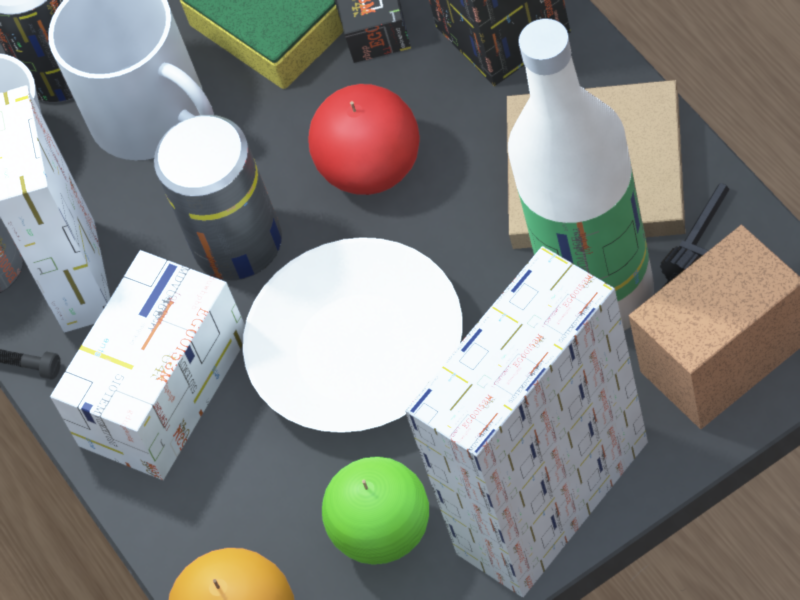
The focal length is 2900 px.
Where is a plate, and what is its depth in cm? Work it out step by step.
Position in the image: (350, 333)
Opposite edges: (283, 415), (413, 249)
Apparent size = √((413 - 283)² + (415 - 249)²) = 211 px
Real size ≈ 15.3 cm
Depth = focal length · real size / apparent size = 2900 · 15.3 / 211 = 210.3 cm
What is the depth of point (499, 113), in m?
2.11
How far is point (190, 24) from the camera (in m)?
2.20
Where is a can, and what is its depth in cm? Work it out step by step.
Position in the image: (218, 197)
Opposite edges: (176, 216), (261, 178)
Apparent size = √((261 - 176)² + (216 - 178)²) = 93 px
Real size ≈ 6.5 cm
Depth = focal length · real size / apparent size = 2900 · 6.5 / 93 = 202.7 cm
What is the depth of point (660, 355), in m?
1.92
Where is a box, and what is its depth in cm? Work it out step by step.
Position in the image: (150, 364)
Opposite edges: (97, 453), (203, 274)
Apparent size = √((203 - 97)² + (453 - 274)²) = 208 px
Real size ≈ 14.6 cm
Depth = focal length · real size / apparent size = 2900 · 14.6 / 208 = 203.6 cm
